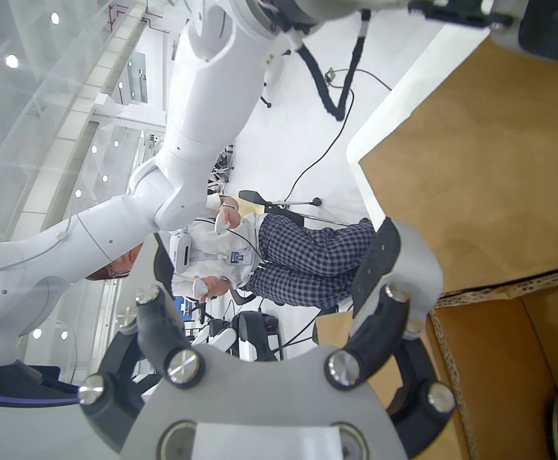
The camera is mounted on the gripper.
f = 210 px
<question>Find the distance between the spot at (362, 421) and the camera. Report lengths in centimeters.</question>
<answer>The camera is 5.0 centimeters from the spot at (362, 421).</answer>
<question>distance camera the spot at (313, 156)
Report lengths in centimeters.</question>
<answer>Estimated at 162.7 centimeters.</answer>
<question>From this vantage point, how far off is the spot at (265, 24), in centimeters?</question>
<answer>12.9 centimeters from the camera.</answer>
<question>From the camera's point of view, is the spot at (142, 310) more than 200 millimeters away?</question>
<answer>no</answer>
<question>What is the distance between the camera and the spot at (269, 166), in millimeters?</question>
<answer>The camera is 2319 millimeters from the spot at (269, 166).</answer>
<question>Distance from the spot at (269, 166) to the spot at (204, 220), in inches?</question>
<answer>Somewhere around 64.1 inches.</answer>
